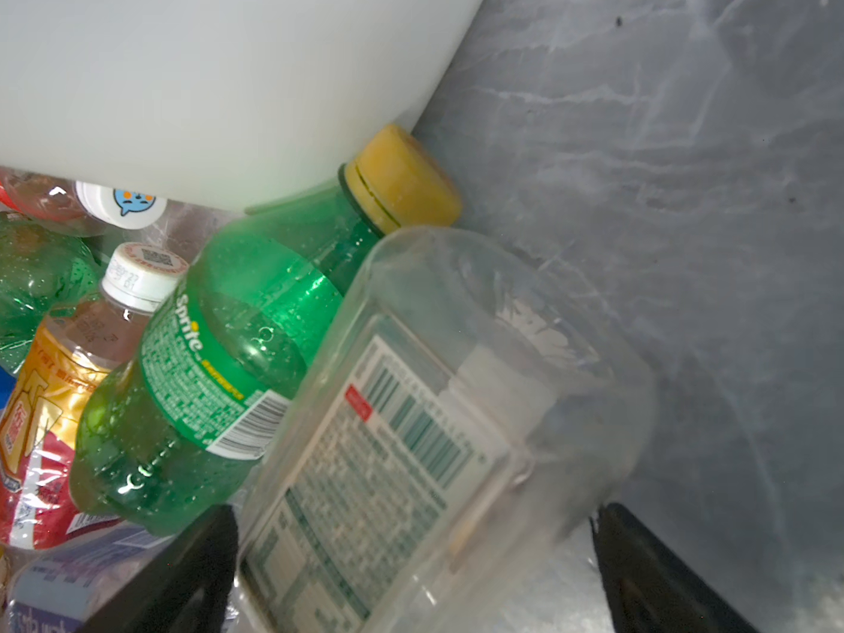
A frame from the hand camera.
With the picture turned half a revolution, where would the gripper lie relative to the green bottle @ [29, 269], left or right?
1. left 2. right
1.
Suppose a toy car drives from the green bottle @ [29, 269] straight to the photo's left side. Does it have to cross the middle of the photo?
1. yes 2. no
2.
